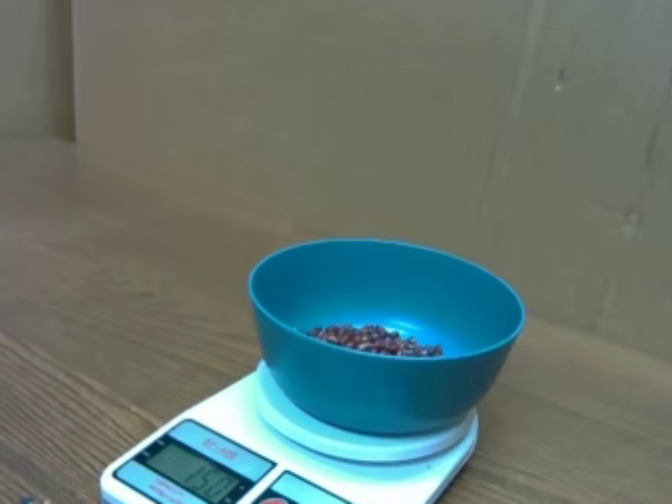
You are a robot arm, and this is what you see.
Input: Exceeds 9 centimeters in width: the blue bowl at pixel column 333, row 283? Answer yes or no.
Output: Yes.
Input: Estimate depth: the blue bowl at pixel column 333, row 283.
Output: 45.6 centimeters.
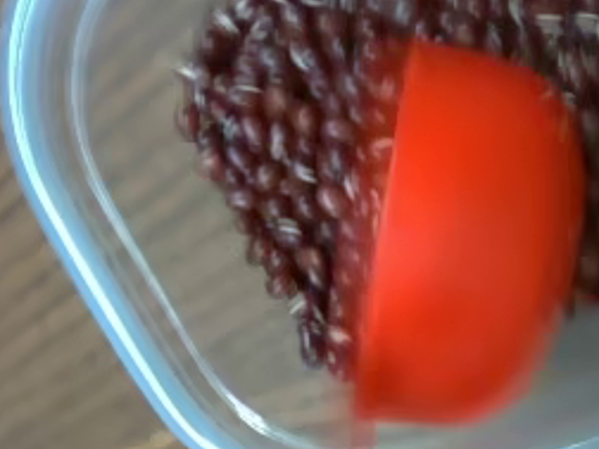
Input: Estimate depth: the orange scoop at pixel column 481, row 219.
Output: 10.2 centimeters.
